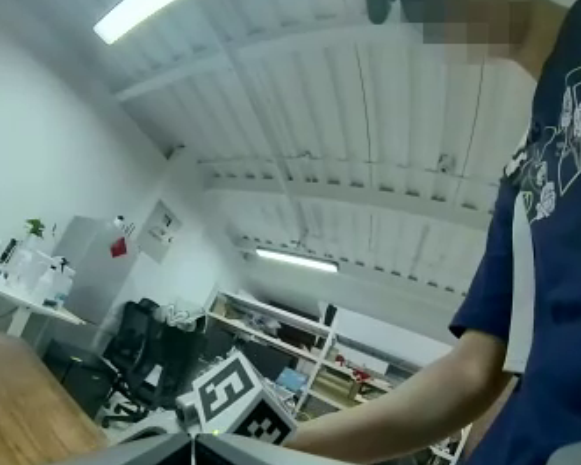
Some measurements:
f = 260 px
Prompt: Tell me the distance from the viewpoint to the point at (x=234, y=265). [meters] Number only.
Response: 4.283

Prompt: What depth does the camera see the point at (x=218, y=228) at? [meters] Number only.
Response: 3.843

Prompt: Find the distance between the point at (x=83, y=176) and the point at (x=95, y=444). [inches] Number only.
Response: 100.2

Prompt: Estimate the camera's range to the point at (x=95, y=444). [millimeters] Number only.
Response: 285

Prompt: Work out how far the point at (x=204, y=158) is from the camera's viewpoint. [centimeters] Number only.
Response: 322.8

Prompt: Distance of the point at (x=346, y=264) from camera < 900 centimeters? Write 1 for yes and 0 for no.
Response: 1

